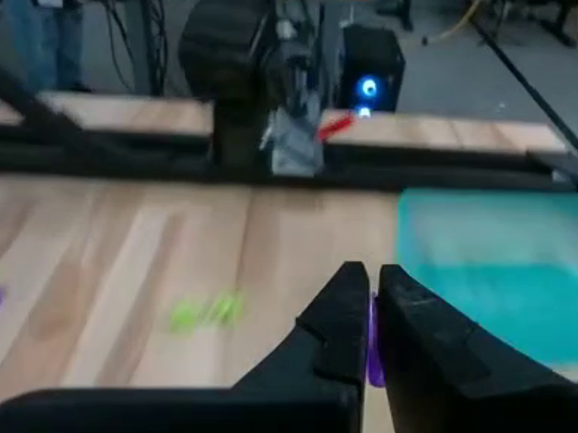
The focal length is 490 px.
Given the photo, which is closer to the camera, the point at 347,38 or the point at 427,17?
the point at 347,38

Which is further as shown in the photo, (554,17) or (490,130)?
(554,17)

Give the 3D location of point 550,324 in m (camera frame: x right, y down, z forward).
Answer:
(0.165, 0.069, 0.292)

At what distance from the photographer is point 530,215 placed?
391 mm

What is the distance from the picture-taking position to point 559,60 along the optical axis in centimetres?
344.9

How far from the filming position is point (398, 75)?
1819 millimetres

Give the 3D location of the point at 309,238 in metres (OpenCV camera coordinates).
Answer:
(0.020, 0.019, 0.433)

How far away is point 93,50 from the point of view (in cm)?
271.0

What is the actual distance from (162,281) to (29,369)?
0.103 metres

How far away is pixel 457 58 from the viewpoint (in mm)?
3283

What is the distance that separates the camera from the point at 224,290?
1.249ft

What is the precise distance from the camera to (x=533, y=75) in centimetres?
315.0

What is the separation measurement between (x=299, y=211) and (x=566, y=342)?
25.2 cm

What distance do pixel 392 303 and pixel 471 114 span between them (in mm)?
2730

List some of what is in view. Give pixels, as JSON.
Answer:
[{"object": "purple trinket", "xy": [374, 357]}]

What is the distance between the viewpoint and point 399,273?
97 mm

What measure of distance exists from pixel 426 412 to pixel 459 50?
3835mm

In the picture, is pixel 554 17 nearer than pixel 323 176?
No
